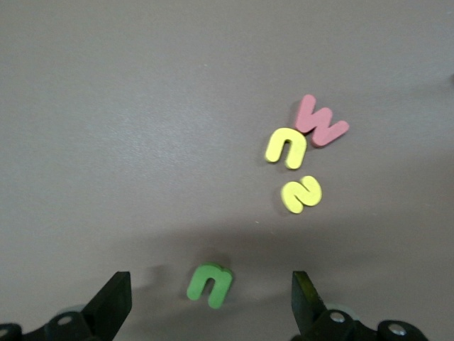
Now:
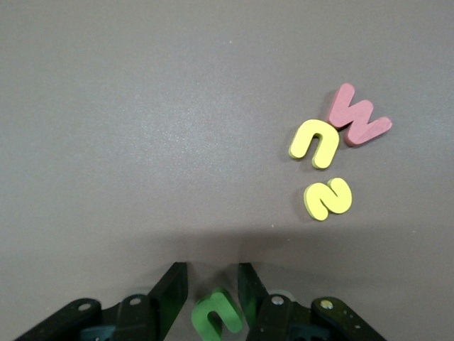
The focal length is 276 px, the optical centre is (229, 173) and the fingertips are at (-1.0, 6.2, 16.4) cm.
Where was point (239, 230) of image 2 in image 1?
[229, 228]
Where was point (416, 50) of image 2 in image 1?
[363, 61]
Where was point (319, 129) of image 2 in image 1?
[289, 136]
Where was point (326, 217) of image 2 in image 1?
[302, 210]
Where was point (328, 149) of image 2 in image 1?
[298, 152]
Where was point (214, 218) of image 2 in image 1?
[206, 220]
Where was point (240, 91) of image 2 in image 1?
[218, 107]
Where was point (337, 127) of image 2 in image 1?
[303, 132]
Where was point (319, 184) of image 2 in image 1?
[293, 182]
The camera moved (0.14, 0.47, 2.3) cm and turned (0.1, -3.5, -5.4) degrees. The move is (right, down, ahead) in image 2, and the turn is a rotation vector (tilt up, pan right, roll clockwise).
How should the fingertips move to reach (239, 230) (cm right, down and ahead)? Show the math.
Same point in image 1: (229, 228)
Lens distortion: small
Corrected for the turn = (229, 228) rotated by (-0.1, 3.5, 5.4) degrees = (241, 229)
Parallax in x = 241 - 239 = 2 px, too small to triangulate
Estimated depth: about 15.6 cm
Right of the camera = (x - centre x) * depth / focal length = (239 - 229) * 15.6 / 276 = 0.6 cm
Down from the camera = (y - centre y) * depth / focal length = (230 - 173) * 15.6 / 276 = 3.2 cm
Offset = (right, down, depth) - fingertips = (0.6, 3.2, 15.6) - (-1.0, 6.2, 16.4) = (1.6, -3.0, -0.8) cm
Between the fingers? no
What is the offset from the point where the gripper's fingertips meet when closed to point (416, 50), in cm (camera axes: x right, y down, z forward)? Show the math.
Same point in image 1: (363, 61)
Lens distortion: small
Corrected for the turn = (363, 61) rotated by (-0.1, 3.5, 5.4) degrees = (395, 72)
Parallax in y = 72 - 50 = 22 px
Pixels from centre = 72 - 173 = -101 px
Depth = (focal length * move down - pixels from centre * move ahead) / parallax = (276 * 0.47 - (-101) * 2.3) / 22 = (129.72 - (-232.3)) / 22 = 362.02 / 22 = 16.5 cm
Right of the camera: about 11.4 cm
Down from the camera: about -7.4 cm
Offset = (right, down, depth) - fingertips = (11.4, -7.4, 16.5) - (-1.0, 6.2, 16.4) = (12.4, -13.6, 0.1) cm
Between the fingers? no
